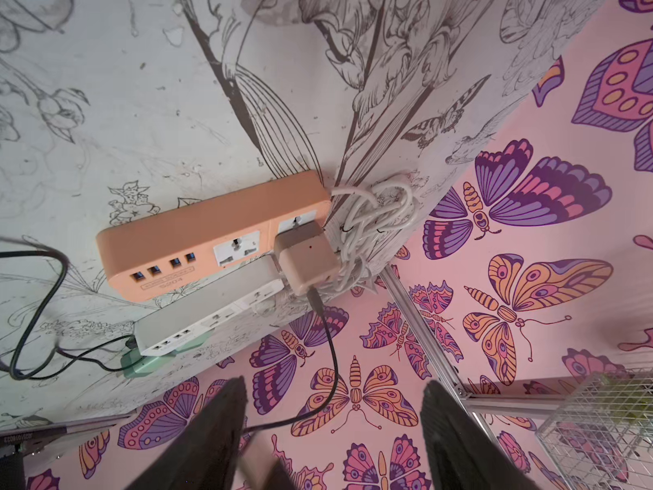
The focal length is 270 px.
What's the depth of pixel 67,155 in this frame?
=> 5.1 inches
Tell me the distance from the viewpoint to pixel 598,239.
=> 14.0 inches
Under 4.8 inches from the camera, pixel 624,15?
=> no
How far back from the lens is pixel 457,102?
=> 10.4 inches
